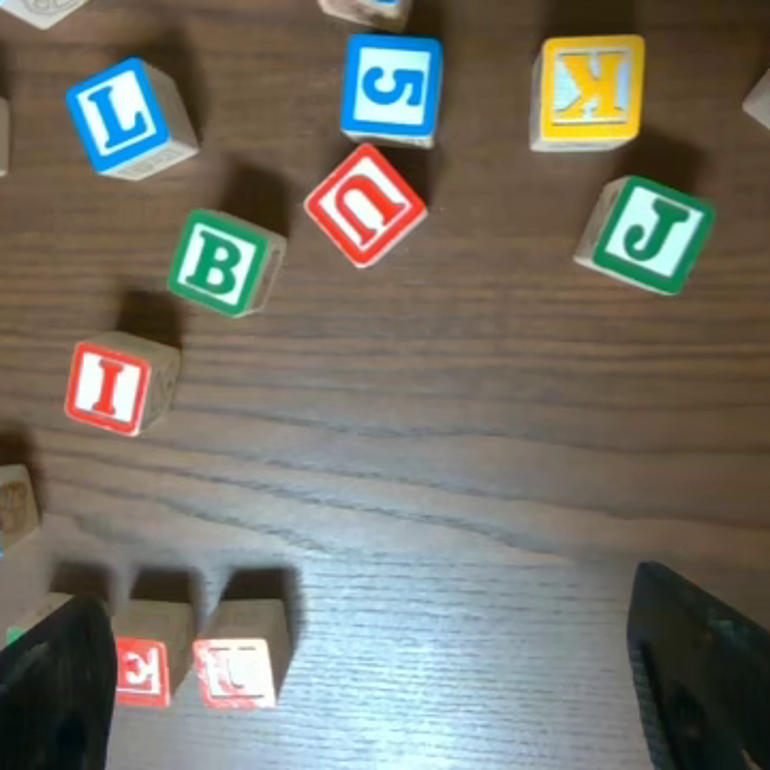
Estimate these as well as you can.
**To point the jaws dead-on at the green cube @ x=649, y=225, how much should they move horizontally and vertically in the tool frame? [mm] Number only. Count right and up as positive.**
[93, 25]

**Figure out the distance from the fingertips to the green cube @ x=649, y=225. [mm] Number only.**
176

